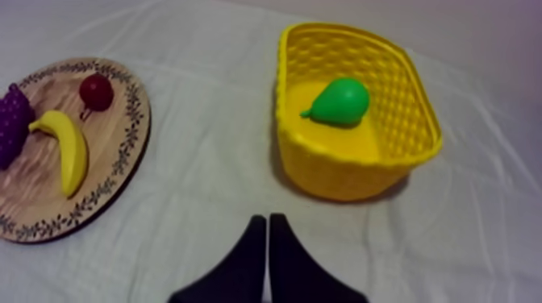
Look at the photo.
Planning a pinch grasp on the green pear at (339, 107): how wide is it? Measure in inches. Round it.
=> 3 inches.
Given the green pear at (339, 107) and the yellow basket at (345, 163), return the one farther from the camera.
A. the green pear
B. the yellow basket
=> A. the green pear
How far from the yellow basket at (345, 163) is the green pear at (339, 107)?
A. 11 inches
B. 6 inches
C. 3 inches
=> B. 6 inches
